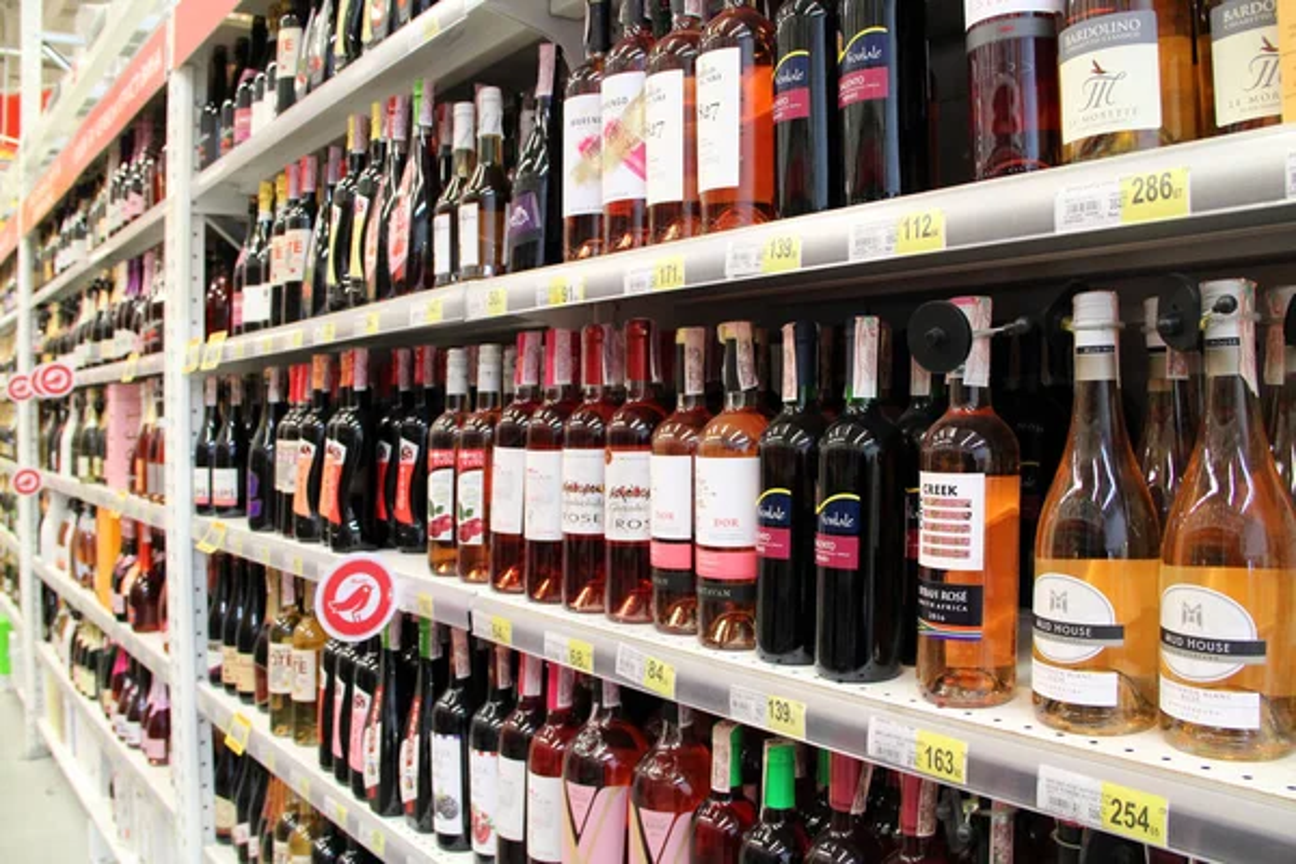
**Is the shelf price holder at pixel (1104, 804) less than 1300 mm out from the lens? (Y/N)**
Y.

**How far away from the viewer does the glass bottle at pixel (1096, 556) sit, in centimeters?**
105.3 cm.

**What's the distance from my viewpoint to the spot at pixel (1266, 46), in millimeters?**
1000 mm.

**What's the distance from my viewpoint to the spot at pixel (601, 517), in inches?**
53.5 in.

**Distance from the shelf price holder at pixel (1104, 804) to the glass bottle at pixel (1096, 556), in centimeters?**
17.4 cm.

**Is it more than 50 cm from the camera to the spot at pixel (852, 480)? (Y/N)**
Y.

